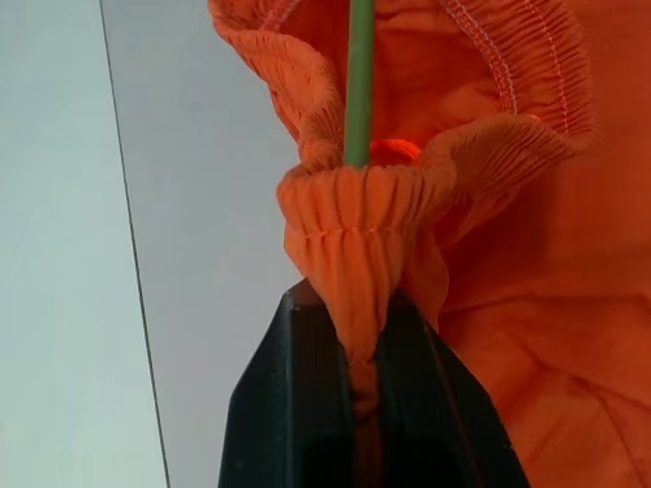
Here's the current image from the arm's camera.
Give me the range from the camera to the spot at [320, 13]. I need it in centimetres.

13.1

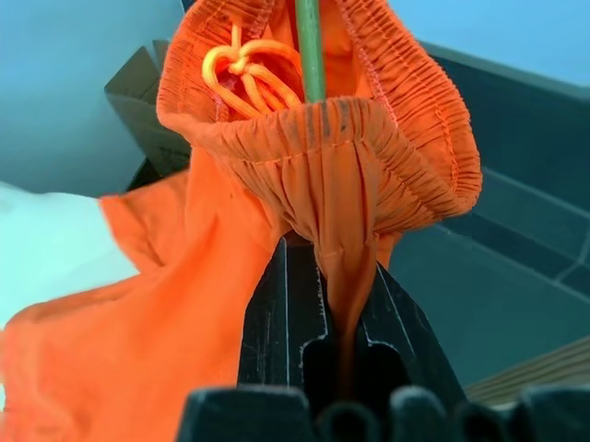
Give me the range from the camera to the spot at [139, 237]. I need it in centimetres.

34.1

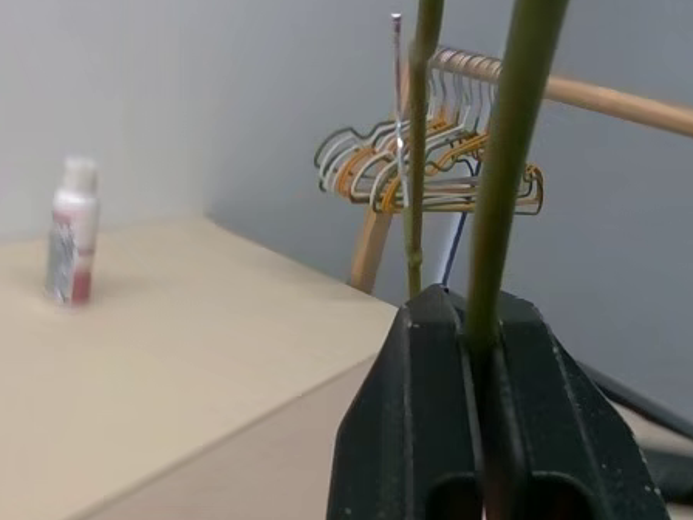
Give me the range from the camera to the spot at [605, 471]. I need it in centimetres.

5.9

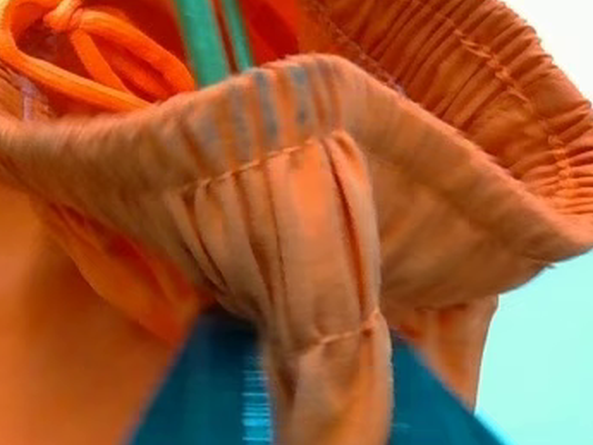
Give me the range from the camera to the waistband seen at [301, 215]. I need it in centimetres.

6.5

